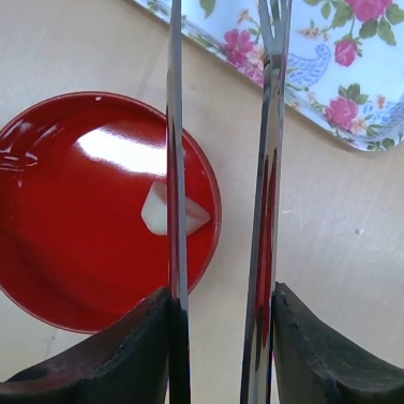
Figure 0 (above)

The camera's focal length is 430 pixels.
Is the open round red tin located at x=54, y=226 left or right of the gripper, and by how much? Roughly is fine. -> 4 inches to the left
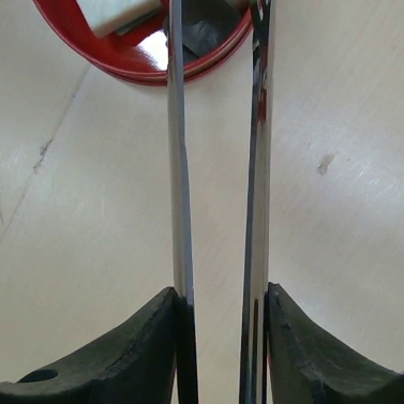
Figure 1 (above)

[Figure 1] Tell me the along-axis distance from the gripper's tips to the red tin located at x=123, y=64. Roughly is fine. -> 5 inches
